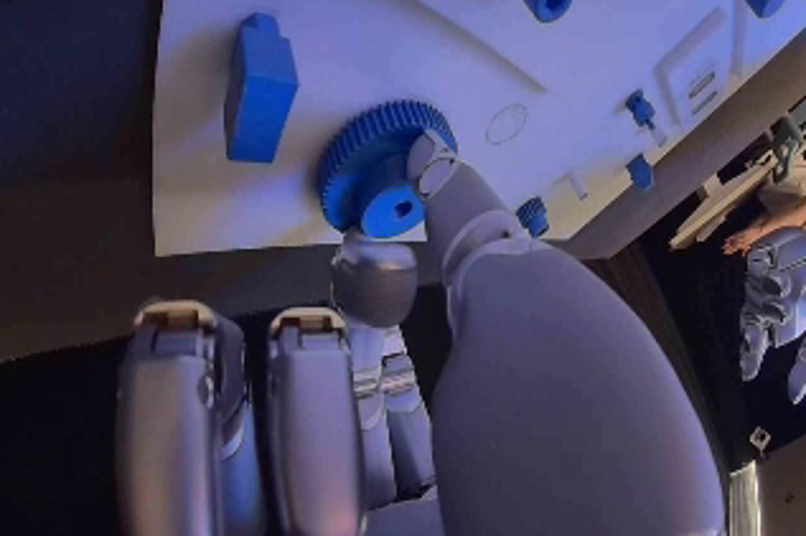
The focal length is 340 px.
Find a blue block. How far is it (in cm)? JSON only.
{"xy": [258, 85], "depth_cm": 5.9}
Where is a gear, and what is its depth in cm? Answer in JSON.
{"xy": [380, 168], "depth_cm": 11.9}
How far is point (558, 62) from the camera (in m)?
0.12
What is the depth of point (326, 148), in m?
0.12
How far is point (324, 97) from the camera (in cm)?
9.9
